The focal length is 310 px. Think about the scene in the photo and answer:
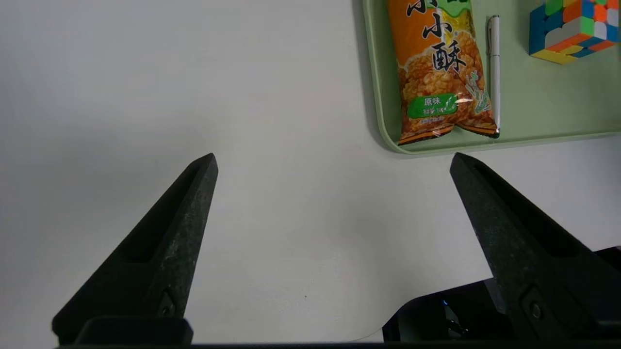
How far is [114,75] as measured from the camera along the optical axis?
0.823ft

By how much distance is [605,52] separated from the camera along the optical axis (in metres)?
0.399

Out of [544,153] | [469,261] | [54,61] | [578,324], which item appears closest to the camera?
[578,324]

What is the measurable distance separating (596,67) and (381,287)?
39.5 centimetres

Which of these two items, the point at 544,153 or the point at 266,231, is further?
the point at 544,153

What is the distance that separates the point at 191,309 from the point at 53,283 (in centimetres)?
10.2

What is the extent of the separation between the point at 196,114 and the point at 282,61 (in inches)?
3.60

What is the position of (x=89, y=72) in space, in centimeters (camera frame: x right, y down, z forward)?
(-17.3, -7.9, 24.6)

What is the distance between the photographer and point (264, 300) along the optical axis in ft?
0.891

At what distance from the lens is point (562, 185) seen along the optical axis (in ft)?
1.206

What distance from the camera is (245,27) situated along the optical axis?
0.921 ft

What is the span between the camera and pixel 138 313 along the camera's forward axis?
0.207 feet

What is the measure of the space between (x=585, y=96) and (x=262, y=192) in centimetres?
41.6

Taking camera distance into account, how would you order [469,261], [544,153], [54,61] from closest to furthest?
[54,61]
[469,261]
[544,153]

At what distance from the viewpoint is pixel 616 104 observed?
1.310 ft

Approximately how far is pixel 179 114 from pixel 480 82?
0.276 metres

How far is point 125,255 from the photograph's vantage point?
0.077 m

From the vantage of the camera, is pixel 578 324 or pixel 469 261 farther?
pixel 469 261

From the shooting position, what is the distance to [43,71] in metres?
0.238

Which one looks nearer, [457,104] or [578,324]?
[578,324]

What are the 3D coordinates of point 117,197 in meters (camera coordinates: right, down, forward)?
(-0.151, 0.020, 0.247)

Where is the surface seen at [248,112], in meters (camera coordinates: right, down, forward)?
(-0.052, -0.053, 0.277)

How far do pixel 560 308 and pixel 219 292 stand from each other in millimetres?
244
